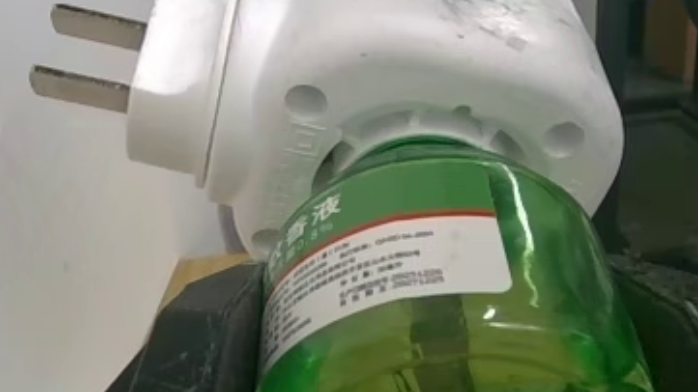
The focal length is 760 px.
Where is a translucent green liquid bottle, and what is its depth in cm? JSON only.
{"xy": [465, 344], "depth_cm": 6.7}
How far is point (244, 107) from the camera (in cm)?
10.3
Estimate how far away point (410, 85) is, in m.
0.10
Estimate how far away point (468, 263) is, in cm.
7.0
